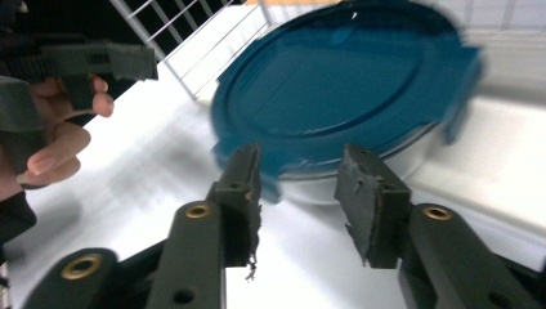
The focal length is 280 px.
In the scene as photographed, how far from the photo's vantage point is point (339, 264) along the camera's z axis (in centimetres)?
17.4

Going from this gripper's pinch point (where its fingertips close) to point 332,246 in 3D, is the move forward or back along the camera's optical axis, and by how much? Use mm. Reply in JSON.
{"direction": "forward", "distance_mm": 70}

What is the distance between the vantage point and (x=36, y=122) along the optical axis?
0.437 feet

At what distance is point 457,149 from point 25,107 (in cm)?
23.6

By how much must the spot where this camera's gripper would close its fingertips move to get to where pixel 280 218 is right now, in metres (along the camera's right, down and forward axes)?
(-0.003, 0.042, 0.098)

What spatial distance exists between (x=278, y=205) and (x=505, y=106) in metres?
0.17

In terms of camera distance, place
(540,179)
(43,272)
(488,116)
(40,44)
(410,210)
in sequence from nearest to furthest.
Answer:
(410,210), (540,179), (488,116), (40,44), (43,272)

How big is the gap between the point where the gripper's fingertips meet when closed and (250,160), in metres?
0.03

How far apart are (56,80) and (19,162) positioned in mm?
70

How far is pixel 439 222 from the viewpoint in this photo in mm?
68

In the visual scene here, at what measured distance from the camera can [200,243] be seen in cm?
6.2

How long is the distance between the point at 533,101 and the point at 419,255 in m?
0.18

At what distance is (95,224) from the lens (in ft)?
0.94

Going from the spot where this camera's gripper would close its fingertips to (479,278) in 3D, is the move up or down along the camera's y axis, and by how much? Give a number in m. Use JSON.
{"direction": "down", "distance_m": 0.017}

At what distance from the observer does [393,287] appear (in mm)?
155

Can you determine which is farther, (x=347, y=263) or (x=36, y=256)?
(x=36, y=256)

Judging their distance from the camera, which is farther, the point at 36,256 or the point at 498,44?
the point at 36,256

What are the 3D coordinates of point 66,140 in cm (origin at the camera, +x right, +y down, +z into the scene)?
(-16.8, -1.1, 22.7)

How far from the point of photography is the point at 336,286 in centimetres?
16.7

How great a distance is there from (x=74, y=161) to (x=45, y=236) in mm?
138

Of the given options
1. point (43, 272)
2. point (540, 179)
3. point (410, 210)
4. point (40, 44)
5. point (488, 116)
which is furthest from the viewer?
point (43, 272)

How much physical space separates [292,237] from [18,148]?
0.21 metres

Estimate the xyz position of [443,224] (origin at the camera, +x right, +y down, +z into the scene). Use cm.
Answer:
(4.2, 1.7, 6.7)

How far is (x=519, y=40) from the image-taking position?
20.7cm

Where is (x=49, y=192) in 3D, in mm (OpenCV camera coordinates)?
(-293, 50, 365)

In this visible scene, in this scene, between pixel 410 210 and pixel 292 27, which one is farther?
pixel 292 27

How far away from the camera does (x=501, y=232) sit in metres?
0.15
